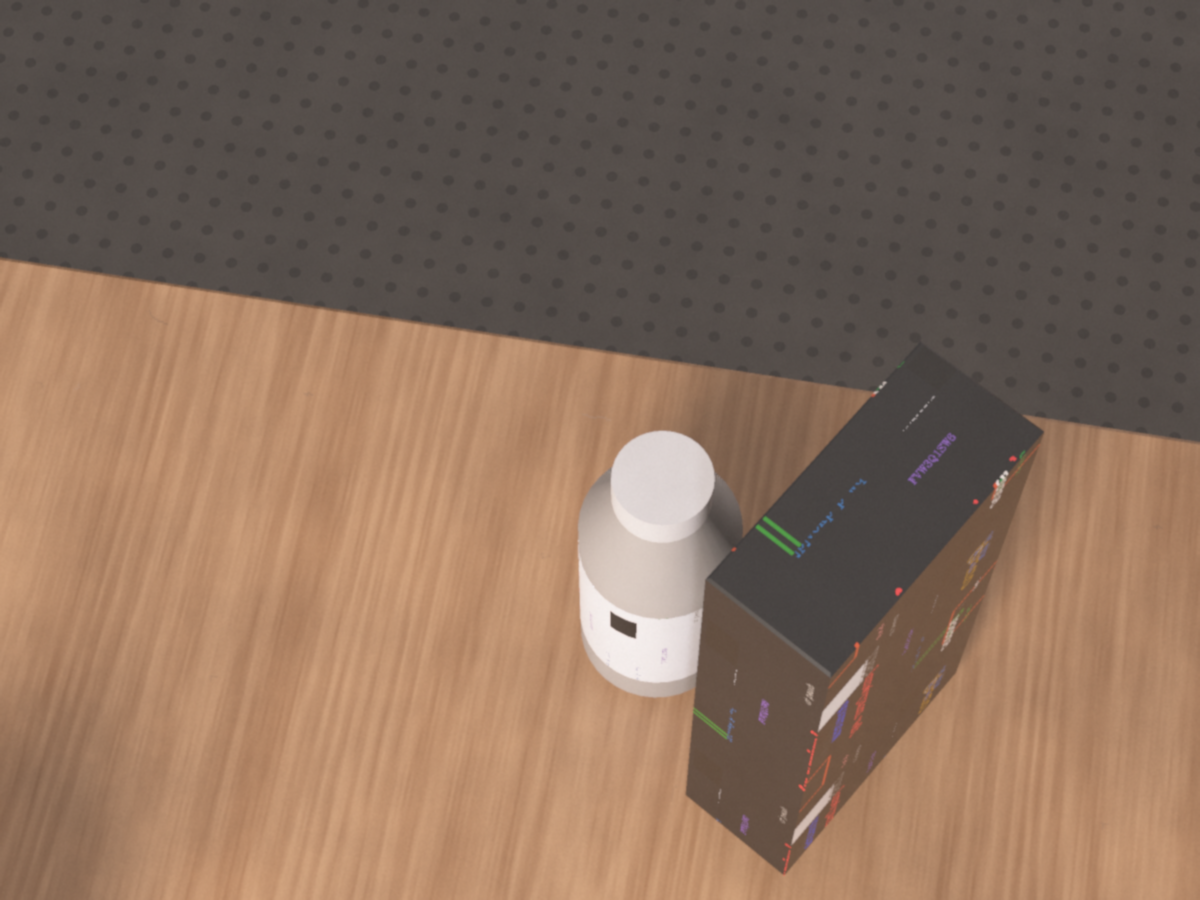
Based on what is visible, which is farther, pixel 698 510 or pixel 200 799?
pixel 200 799

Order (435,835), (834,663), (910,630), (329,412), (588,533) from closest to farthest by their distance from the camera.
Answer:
(834,663) → (910,630) → (588,533) → (435,835) → (329,412)

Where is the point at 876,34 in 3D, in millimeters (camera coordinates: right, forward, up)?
(213, 1965, 321)

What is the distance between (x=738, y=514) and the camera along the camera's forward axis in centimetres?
77.2

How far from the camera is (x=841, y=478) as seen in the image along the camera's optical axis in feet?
2.179

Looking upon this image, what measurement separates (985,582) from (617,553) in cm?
11.1

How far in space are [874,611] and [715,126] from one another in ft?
4.312

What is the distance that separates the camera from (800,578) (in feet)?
2.141

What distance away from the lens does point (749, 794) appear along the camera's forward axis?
30.40 inches

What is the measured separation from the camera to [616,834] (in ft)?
2.692

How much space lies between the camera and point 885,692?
73.7cm

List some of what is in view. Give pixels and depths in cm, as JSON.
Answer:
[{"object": "bottle", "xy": [652, 561], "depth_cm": 75.2}]

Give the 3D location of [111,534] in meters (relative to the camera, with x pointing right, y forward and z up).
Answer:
(-0.166, 0.865, -0.029)

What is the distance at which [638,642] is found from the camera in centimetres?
79.5

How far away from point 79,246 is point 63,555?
1.065 meters

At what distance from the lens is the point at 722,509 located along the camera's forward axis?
761 millimetres

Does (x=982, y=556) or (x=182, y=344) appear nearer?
(x=982, y=556)

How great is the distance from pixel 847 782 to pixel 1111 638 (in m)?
0.115
